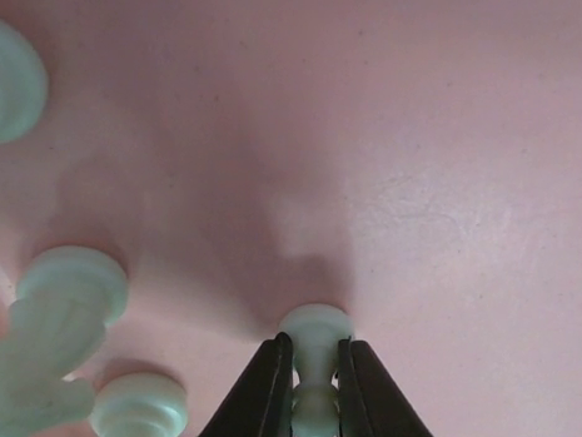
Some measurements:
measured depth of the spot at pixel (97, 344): 8.0 cm.
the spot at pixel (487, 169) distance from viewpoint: 8.1 cm.
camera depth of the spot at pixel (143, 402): 10.2 cm.
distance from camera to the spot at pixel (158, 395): 10.4 cm.
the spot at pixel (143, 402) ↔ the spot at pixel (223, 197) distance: 5.0 cm.
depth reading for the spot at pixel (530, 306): 10.2 cm.
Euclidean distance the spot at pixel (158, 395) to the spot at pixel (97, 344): 2.9 cm.
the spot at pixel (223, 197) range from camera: 8.1 cm.
